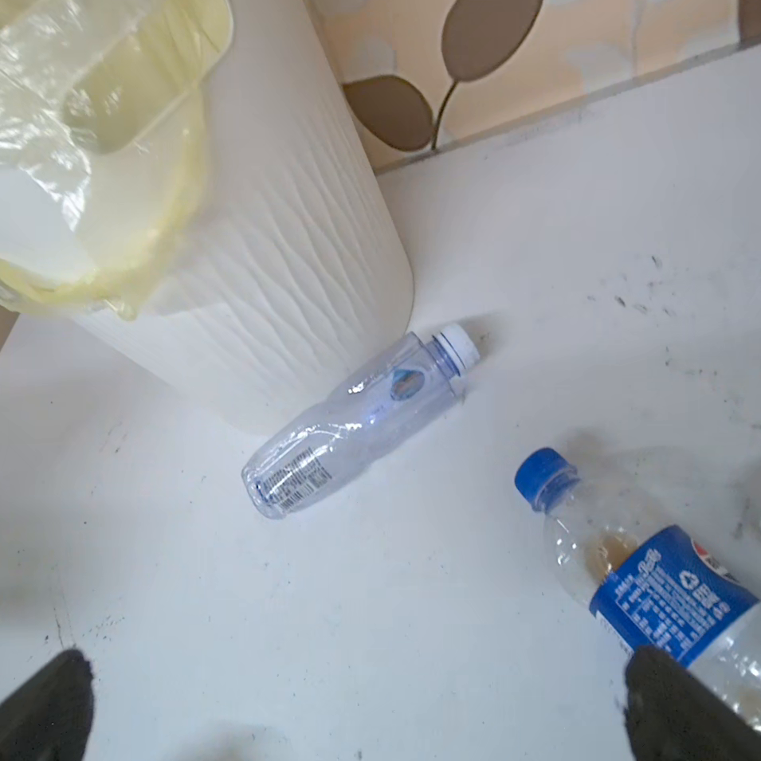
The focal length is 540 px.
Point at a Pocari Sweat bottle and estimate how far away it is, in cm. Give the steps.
Location: (391, 399)
Edge pixels: (253, 503), (470, 338)
Apparent span = sqrt((470 - 253)**2 + (503 - 338)**2) = 273 px
Physical span ~ 18.1 cm
Distance from the camera = focal length * physical span / apparent span = 540 * 18.1 / 273 = 35.8 cm
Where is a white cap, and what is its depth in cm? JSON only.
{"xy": [455, 339], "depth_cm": 36.2}
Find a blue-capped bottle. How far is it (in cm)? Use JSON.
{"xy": [641, 575], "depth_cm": 23.3}
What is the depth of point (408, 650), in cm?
31.9
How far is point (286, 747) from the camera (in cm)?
32.3
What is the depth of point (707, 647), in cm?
21.2
